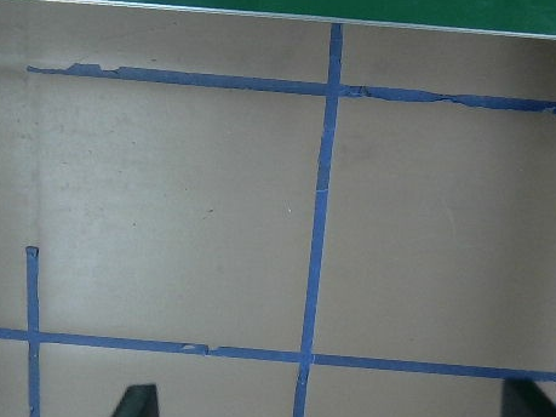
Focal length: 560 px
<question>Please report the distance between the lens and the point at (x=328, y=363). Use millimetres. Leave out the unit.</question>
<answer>517</answer>
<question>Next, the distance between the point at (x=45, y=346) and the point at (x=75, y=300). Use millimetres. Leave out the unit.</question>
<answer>55</answer>
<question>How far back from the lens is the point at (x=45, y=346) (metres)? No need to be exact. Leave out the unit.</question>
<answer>0.52</answer>
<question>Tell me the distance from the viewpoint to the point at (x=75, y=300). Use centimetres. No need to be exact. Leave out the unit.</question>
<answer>51</answer>
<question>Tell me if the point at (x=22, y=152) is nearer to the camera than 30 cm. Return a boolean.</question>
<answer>False</answer>
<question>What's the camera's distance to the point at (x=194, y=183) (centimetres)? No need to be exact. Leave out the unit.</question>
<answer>48</answer>
